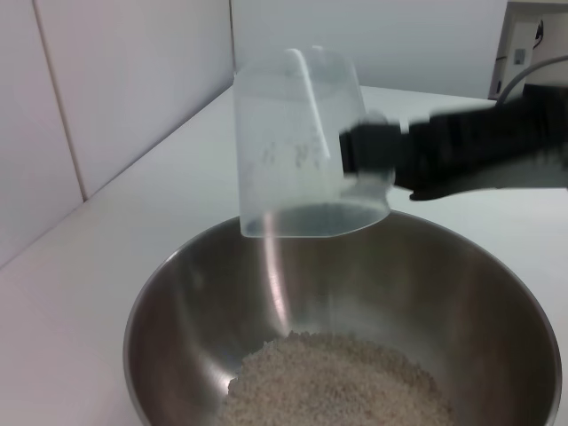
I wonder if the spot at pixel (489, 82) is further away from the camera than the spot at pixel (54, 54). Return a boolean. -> true
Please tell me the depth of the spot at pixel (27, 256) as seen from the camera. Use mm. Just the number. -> 480
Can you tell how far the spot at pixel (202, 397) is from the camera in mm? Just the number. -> 339
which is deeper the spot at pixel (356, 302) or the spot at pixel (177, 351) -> spot at pixel (356, 302)
